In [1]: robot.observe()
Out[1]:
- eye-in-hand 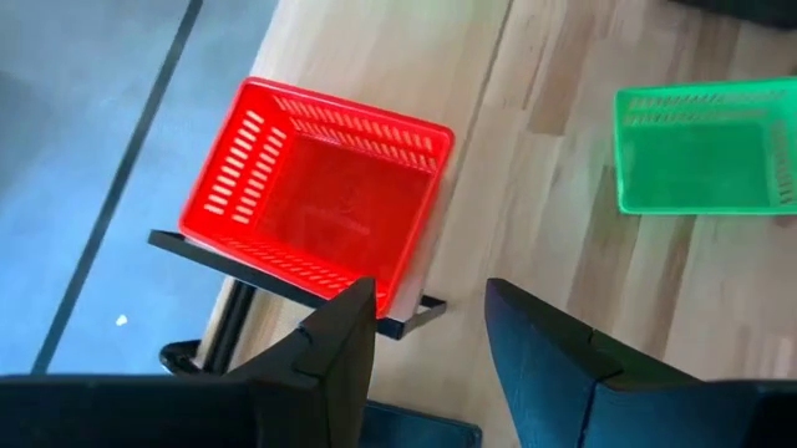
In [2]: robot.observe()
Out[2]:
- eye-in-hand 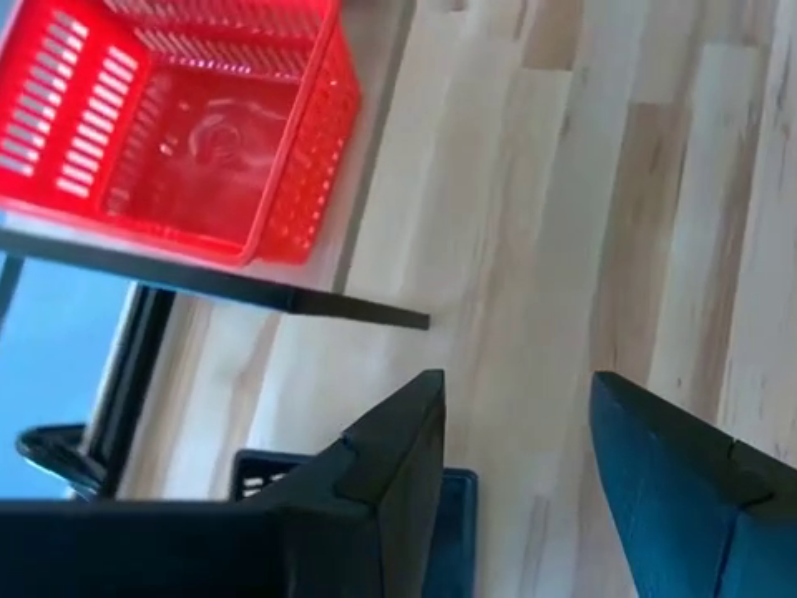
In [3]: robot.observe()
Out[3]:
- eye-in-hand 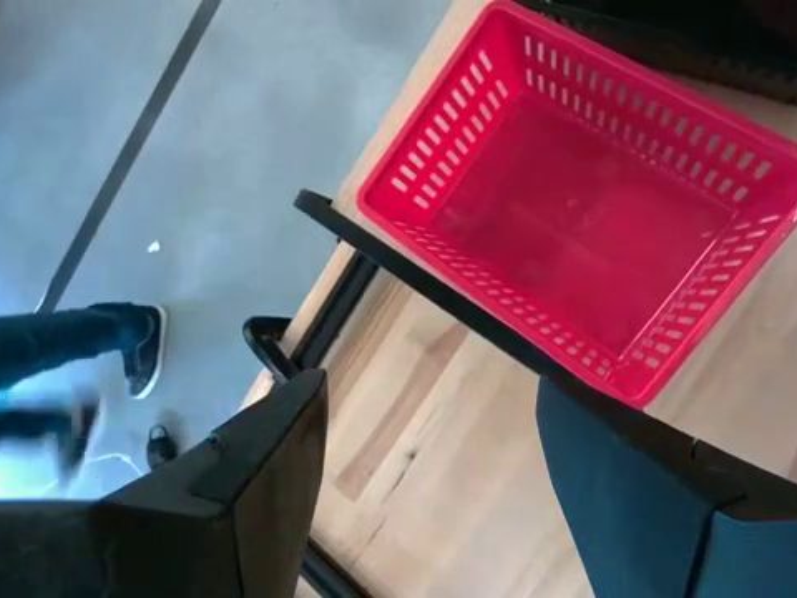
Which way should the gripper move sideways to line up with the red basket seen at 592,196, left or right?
Right.
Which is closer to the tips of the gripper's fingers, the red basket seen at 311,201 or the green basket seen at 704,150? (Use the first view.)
The red basket.
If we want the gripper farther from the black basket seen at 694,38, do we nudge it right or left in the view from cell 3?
Left.
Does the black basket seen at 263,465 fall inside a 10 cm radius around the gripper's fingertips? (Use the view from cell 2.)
No.
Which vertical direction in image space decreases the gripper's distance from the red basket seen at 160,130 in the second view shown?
Up.
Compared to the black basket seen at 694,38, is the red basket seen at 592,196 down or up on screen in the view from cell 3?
Down.
